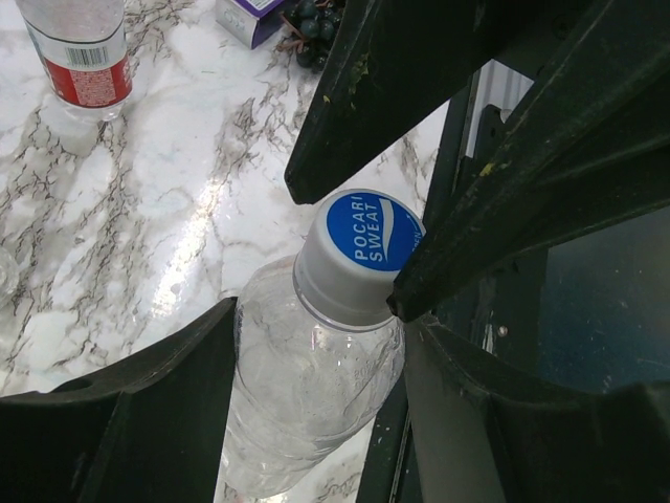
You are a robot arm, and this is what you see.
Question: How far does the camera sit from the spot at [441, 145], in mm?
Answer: Its depth is about 478 mm.

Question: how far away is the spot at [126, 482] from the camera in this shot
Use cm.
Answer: Estimated at 6.9 cm.

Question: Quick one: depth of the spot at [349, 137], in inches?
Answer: That's 4.1 in.

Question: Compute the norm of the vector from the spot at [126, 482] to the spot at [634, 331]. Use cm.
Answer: Looks like 57.8 cm.

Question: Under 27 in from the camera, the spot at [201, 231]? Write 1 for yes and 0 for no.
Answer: 1

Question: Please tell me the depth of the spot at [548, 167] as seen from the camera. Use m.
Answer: It's 0.068 m away.

